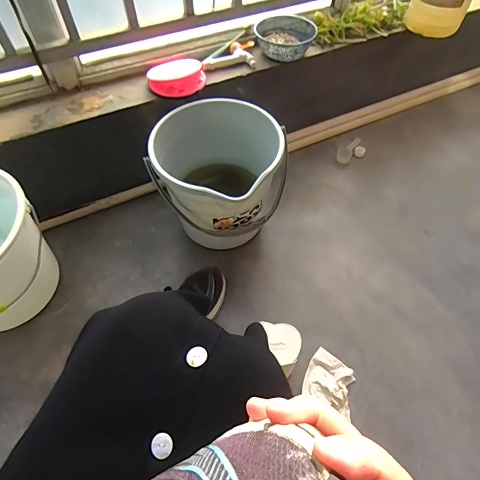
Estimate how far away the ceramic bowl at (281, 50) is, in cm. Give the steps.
Opposite edges: (253, 31), (317, 31)
Physical span ~ 18.6 cm
Span in the image = 317 - 253 = 64 px
Focal length ~ 360 px
Depth = focal length * physical span / span in the image = 360 * 18.6 / 64 = 104.6 cm
